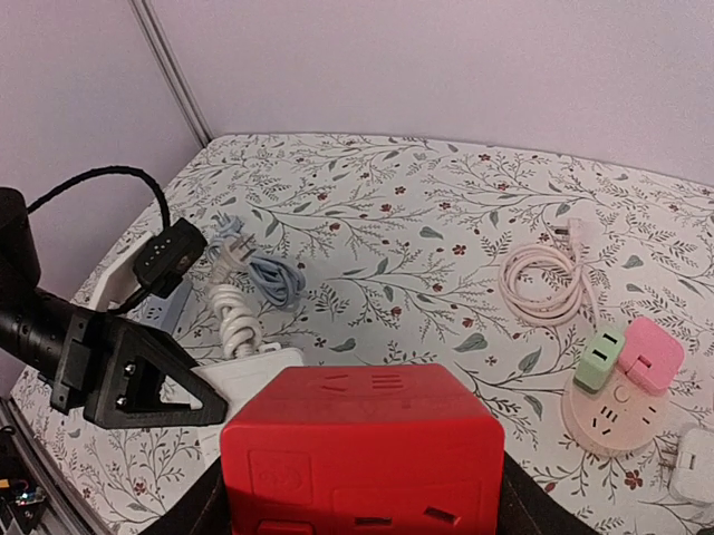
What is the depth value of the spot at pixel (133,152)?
Roughly 67.4 centimeters.

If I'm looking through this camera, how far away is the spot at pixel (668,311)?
The spot at pixel (668,311) sits about 31.8 centimeters away.

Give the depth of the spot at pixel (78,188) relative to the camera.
57.6 centimeters from the camera.

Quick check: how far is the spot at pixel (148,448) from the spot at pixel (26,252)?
roughly 27.9 centimeters

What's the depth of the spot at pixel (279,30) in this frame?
Somewhere near 55.1 centimeters.

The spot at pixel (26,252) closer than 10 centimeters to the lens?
nope

